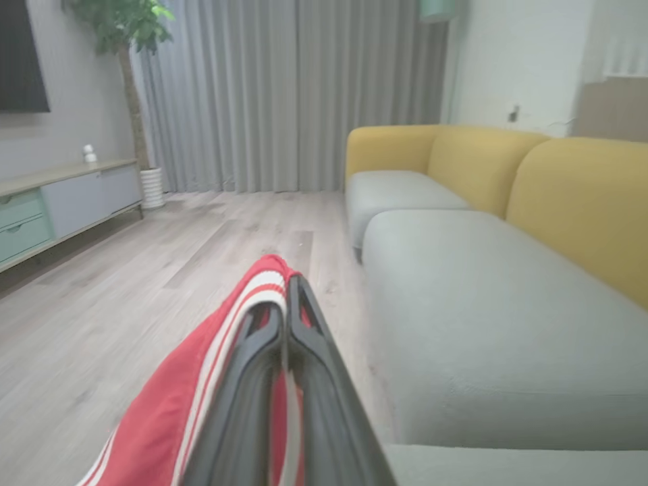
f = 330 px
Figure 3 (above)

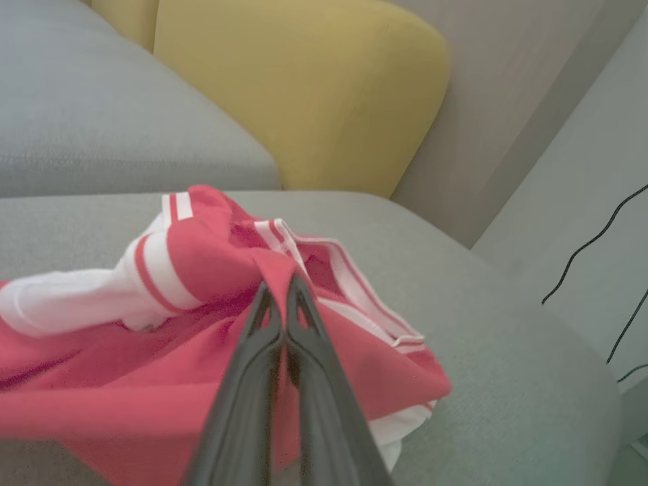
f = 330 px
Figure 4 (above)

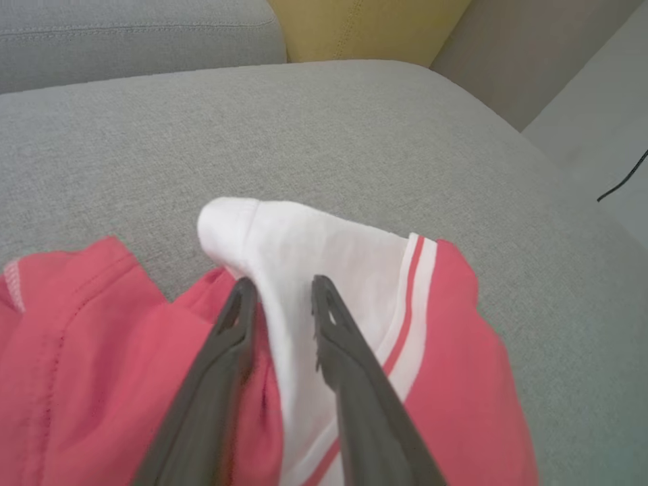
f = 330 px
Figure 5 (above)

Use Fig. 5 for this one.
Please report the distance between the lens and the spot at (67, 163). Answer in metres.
Approx. 0.18 m.

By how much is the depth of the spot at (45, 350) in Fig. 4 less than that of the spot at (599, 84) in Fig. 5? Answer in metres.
0.62 m.

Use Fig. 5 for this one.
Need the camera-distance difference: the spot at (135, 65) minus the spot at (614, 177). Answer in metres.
Approx. -0.40 m.

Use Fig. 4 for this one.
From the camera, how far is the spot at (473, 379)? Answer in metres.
Approx. 0.31 m.

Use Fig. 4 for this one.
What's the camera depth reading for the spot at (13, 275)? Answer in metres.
Approx. 0.19 m.

